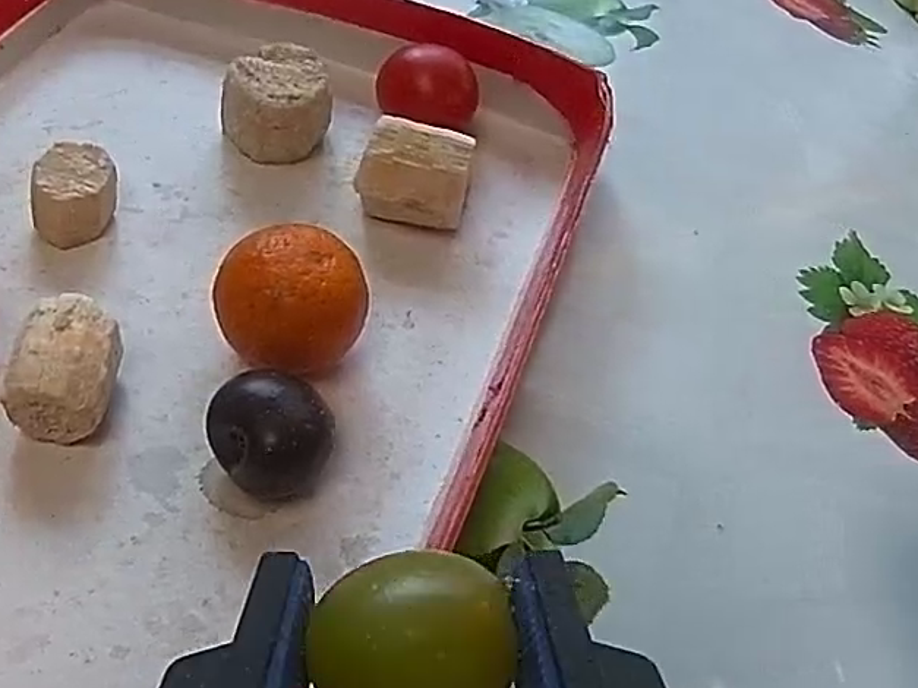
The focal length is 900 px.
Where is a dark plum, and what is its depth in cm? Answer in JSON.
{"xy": [271, 434], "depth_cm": 18.5}
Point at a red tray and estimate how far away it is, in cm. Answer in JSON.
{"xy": [527, 324], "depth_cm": 20.9}
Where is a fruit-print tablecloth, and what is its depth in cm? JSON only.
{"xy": [893, 207], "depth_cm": 31.3}
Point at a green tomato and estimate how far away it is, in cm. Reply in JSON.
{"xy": [410, 641], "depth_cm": 10.5}
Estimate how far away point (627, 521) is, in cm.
21.0
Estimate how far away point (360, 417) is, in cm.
21.5
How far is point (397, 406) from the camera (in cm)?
21.9
